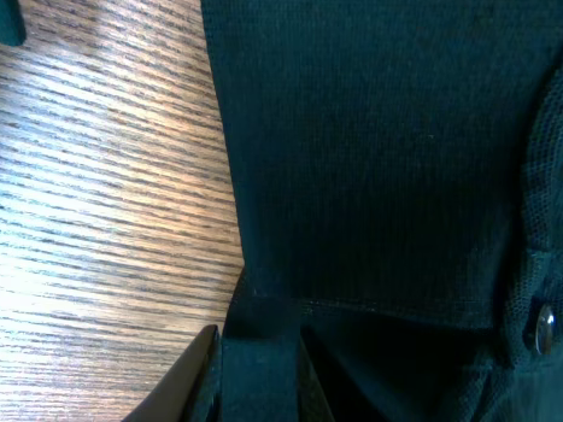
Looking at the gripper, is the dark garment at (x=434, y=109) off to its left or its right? right
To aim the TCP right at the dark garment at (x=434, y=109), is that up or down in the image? up
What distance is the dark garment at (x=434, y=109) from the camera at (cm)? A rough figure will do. 8 cm
